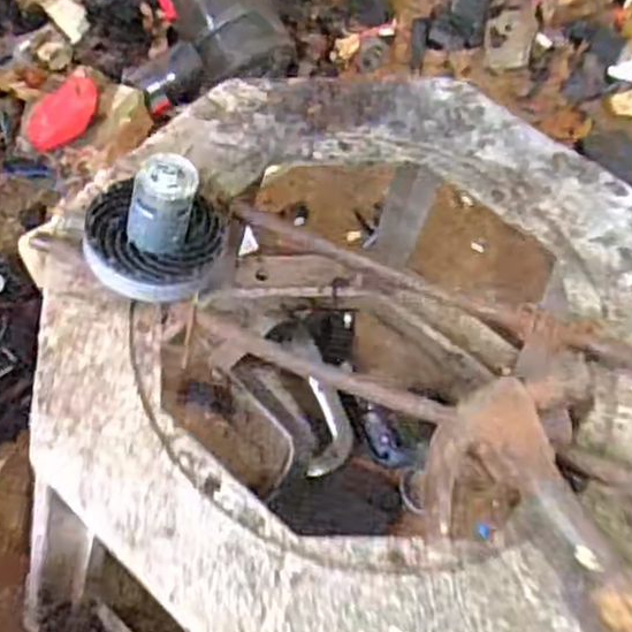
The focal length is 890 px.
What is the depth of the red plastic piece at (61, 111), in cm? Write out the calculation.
Endpoints: (27, 141), (98, 87)
Real span ≈ 10.0 cm
Span in the image = √((98 - 27)² + (141 - 87)²) = 89 px
Distance from the camera = focal length · real span / span in the image = 890 · 10.0 / 89 = 100.0 cm
